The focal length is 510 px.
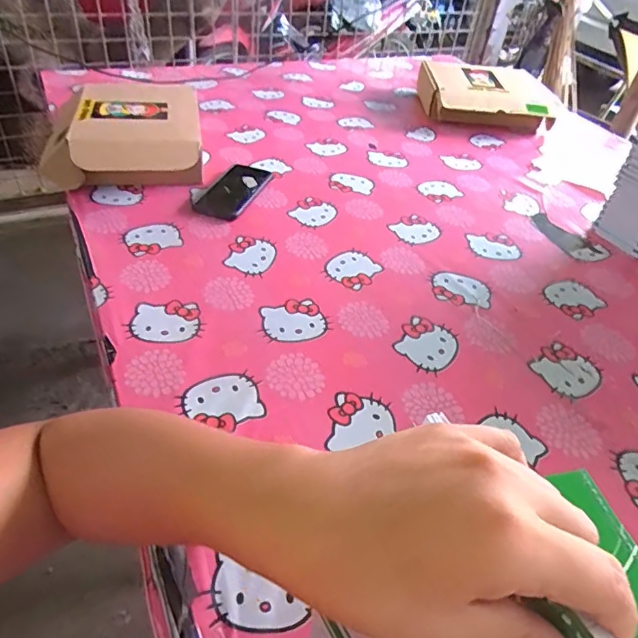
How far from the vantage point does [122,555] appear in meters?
1.17

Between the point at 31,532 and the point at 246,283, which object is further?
the point at 246,283

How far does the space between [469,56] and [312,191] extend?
1.20m

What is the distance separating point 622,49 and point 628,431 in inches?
70.47

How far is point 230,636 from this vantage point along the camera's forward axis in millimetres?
372

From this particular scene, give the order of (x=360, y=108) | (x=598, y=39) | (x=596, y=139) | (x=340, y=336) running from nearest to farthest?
(x=340, y=336)
(x=360, y=108)
(x=596, y=139)
(x=598, y=39)

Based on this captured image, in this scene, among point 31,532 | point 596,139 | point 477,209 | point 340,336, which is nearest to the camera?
point 31,532

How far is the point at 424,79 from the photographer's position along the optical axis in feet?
4.01

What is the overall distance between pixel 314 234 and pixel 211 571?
1.676 ft

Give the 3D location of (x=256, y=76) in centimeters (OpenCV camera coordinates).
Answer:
(-15.5, -59.8, 123.5)

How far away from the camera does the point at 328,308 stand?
652 millimetres

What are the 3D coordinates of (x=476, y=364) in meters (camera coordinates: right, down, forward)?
(0.187, 0.053, 0.607)

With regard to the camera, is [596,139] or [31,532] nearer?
[31,532]

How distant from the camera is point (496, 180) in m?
0.98

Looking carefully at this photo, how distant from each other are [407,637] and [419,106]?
1.27m

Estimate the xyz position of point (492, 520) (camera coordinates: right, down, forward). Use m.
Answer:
(0.052, 0.060, 0.154)

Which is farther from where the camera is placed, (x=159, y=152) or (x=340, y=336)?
(x=159, y=152)

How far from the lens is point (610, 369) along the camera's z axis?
61.7 cm

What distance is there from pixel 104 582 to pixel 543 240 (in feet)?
3.83

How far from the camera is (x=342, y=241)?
2.523 ft

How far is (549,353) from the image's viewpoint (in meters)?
0.63

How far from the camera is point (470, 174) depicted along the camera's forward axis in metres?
1.00

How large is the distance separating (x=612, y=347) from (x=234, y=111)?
0.85m
